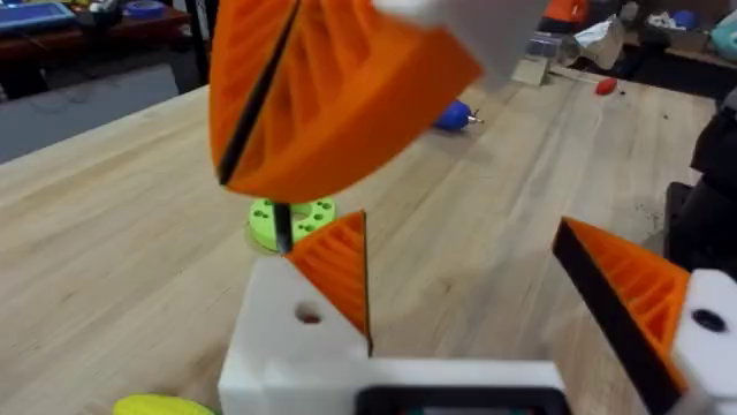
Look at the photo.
Going straight from the holder at (265, 227) to the spot at pixel (166, 254) covers 9.7 centimeters.
The distance between the lens and the holder at (265, 227) is 40.8 centimeters.
The spot at pixel (166, 254) appears at a camera distance of 40.2 centimeters.
The spot at pixel (32, 208) lies at roughly 44.5 centimeters from the camera.
Taking depth into account, the spot at pixel (578, 83) and the spot at pixel (730, 300) are 81.7 centimeters apart.
Of the spot at pixel (323, 364) and the spot at pixel (578, 83), the one farther from the camera is the spot at pixel (578, 83).
Measured from the camera, the spot at pixel (554, 128) sits behind the spot at pixel (730, 300) by 54.2 centimeters.
